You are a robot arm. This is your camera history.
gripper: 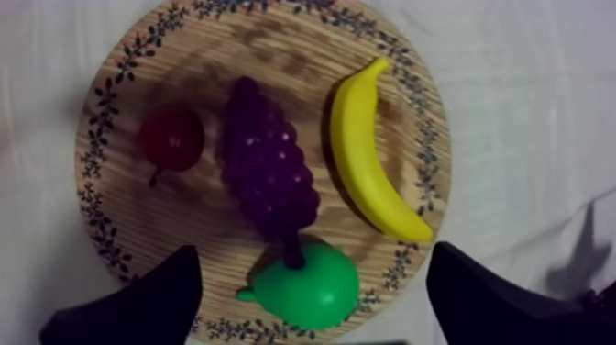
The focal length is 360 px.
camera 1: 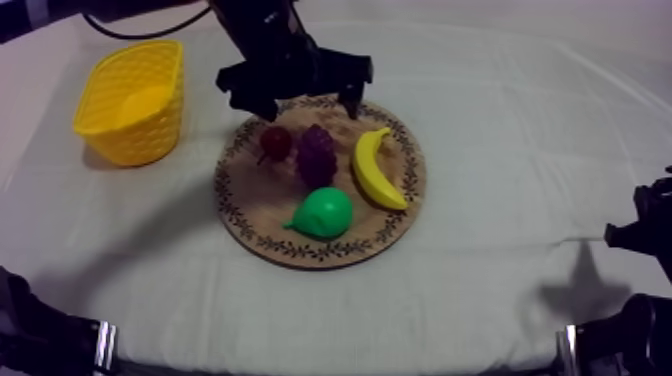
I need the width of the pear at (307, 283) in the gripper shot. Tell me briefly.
Approximately 7.1 centimeters.
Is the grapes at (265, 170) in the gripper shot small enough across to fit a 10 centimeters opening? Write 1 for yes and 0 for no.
1
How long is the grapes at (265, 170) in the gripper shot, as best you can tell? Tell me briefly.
Maybe 13.7 centimeters.
